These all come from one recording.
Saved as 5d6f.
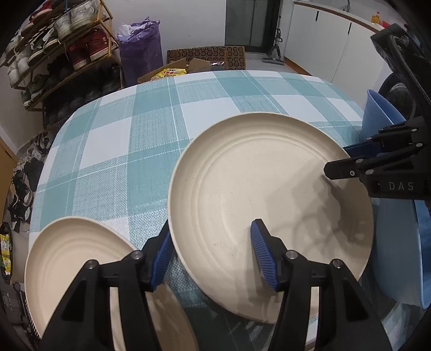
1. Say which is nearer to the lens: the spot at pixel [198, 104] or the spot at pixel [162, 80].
The spot at pixel [198, 104].
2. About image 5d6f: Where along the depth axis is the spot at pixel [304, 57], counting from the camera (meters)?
Roughly 1.142 m.
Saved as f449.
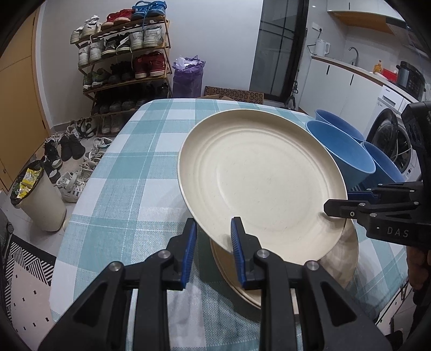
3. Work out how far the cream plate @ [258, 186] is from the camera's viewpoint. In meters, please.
Roughly 0.174 m.
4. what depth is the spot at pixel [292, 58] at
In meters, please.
Roughly 1.461 m.
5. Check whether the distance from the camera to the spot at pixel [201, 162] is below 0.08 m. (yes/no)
No.
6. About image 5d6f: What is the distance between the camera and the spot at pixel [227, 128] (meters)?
Roughly 0.156 m.
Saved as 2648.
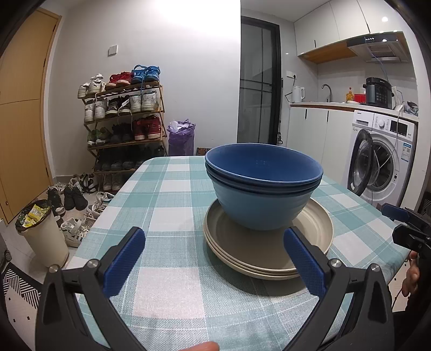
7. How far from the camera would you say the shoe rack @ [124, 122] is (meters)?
Roughly 1.165 m.
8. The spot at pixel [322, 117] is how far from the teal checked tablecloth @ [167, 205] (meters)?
Roughly 1.827 m.
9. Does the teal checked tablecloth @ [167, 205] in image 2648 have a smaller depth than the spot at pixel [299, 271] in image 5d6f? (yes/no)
No.
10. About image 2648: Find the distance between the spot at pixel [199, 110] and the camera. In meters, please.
Roughly 1.336 m.
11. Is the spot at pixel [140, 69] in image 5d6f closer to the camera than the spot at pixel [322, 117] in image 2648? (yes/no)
Yes.
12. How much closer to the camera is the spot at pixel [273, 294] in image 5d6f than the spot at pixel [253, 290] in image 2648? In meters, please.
0.055 m.
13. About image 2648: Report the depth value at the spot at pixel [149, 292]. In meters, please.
Roughly 0.146 m.
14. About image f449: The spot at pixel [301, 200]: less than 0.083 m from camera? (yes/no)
No.
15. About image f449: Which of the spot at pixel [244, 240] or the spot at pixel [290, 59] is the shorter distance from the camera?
The spot at pixel [244, 240].
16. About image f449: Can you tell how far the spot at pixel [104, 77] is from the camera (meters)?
Roughly 0.798 m.
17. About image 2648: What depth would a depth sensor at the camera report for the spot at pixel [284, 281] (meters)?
Roughly 0.164 m.
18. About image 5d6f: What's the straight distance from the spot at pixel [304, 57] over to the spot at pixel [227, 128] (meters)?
Roughly 1.779 m.
